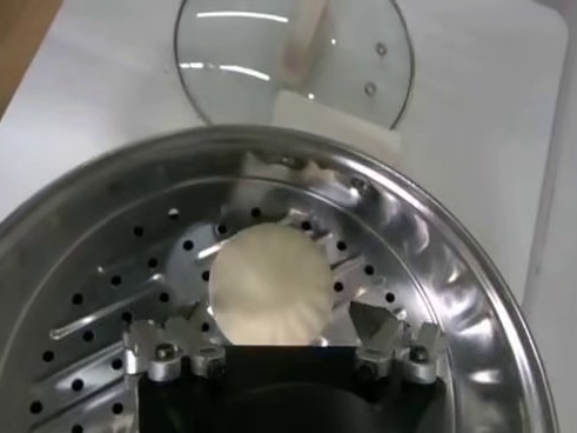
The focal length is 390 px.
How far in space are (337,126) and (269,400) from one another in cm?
15.5

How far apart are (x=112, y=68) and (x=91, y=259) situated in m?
0.268

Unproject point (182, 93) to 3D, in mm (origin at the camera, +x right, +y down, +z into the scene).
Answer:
(-118, -136, 419)

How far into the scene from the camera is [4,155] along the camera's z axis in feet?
1.211

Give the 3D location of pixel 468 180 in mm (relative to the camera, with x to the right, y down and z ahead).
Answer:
(211, -42, 469)

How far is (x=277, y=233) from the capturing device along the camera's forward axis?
0.228 meters

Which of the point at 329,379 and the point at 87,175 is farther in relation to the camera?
the point at 87,175

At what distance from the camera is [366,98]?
18.13 inches

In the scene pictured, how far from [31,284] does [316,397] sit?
0.596ft

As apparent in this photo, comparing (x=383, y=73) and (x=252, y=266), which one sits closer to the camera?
(x=252, y=266)

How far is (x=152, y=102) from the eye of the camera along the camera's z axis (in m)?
0.411

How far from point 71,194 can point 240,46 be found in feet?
1.081

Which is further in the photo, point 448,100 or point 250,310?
point 448,100

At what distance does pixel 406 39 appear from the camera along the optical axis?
0.488 meters

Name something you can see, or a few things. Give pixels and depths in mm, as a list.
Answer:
- bun (270,285): 212 mm

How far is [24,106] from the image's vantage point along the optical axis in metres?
0.383

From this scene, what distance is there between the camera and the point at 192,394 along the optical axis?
0.134 m

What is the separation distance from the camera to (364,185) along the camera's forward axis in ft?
0.713
